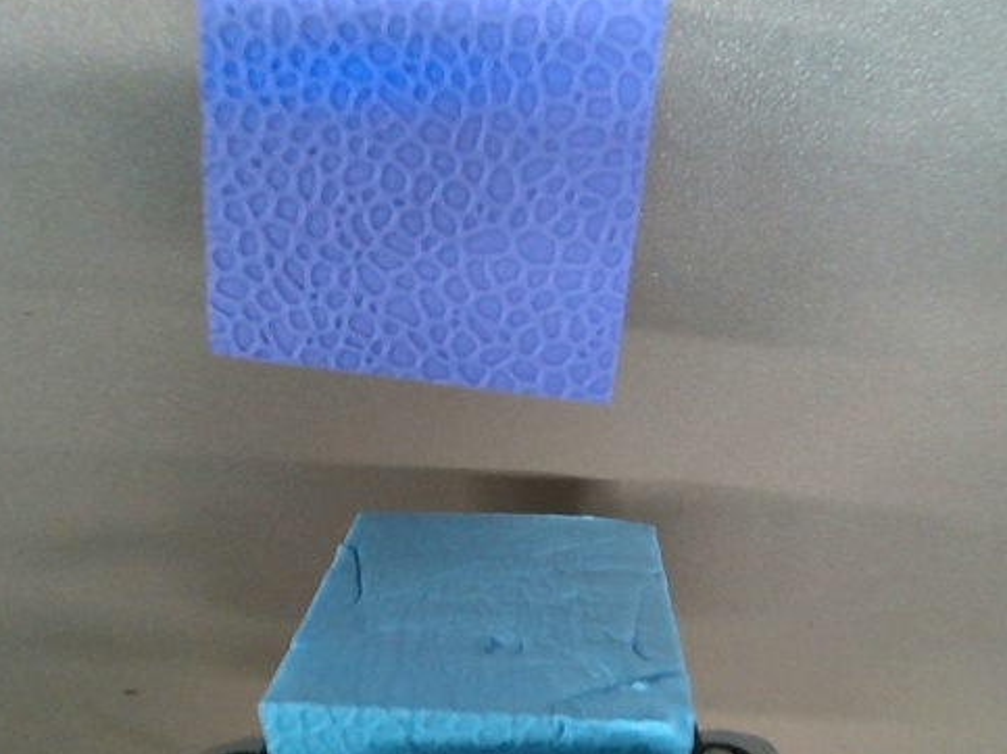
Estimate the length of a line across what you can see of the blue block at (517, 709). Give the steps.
Real span: about 5.8 cm
Edge pixels: (261, 709), (691, 709)
Span in the image = 691 - 261 = 430 px
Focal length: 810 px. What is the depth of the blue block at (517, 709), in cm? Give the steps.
Depth = focal length * real span / span in the image = 810 * 5.8 / 430 = 10.9 cm
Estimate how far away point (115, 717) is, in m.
0.226
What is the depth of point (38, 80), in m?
0.163
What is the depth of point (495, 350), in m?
0.125
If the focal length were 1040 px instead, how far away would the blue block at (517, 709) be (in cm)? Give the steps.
Depth = focal length * real span / span in the image = 1040 * 5.8 / 430 = 14.0 cm
